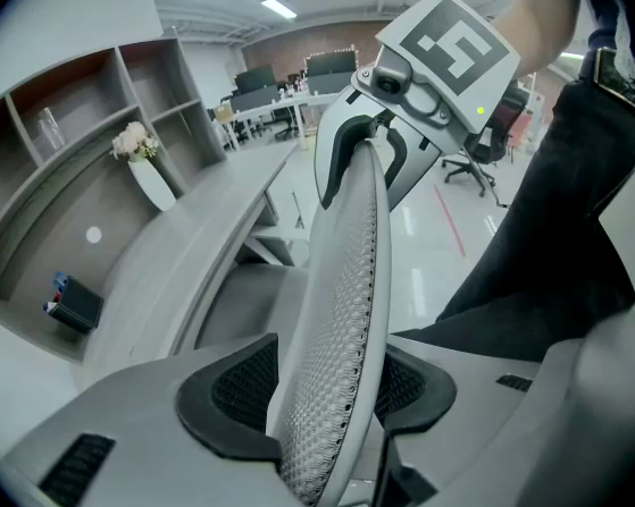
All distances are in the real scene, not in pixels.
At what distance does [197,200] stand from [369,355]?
0.575m

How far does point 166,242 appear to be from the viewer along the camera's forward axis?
341mm

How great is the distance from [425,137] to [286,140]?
3.456 m

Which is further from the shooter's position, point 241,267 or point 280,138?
point 280,138

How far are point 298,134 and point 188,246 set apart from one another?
3.393 meters

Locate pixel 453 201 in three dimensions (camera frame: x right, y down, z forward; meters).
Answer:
(1.209, -0.459, 1.264)

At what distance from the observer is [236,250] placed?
1.277 feet

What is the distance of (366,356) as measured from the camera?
63 mm

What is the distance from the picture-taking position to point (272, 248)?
0.690 meters

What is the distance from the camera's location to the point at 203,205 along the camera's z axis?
0.409 metres

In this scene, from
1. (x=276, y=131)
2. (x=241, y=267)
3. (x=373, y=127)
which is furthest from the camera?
(x=276, y=131)

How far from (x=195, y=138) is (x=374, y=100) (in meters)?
0.792

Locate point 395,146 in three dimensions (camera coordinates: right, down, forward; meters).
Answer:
(0.070, -0.094, 0.130)

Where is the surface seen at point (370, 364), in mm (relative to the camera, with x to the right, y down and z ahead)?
(22, 45, 61)

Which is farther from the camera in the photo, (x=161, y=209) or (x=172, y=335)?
(x=161, y=209)

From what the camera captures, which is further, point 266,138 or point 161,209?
point 266,138

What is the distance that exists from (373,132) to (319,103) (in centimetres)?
252.2

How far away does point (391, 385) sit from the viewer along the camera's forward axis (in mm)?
63

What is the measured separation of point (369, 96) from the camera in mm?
106

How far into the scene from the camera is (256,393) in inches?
2.76

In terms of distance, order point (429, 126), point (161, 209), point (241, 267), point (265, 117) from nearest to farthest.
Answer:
point (429, 126) < point (161, 209) < point (241, 267) < point (265, 117)

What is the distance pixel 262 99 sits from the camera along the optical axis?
1830mm

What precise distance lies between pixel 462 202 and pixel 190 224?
1.881 metres
